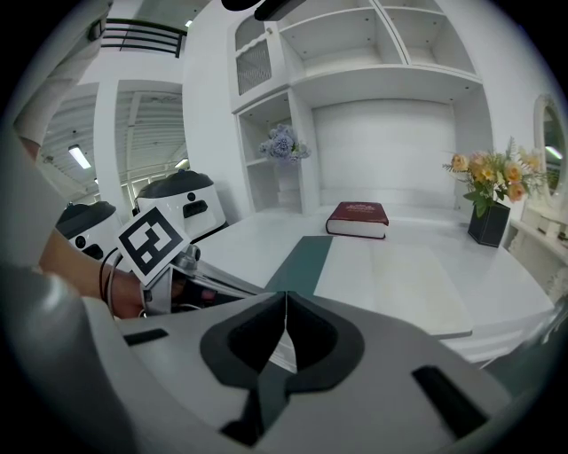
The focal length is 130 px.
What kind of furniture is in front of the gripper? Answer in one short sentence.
It is a white desk with shelves built up behind it.
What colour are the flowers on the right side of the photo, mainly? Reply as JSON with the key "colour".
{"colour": "orange"}
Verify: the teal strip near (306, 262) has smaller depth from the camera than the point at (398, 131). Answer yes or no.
Yes.
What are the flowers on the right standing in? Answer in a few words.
A dark vase
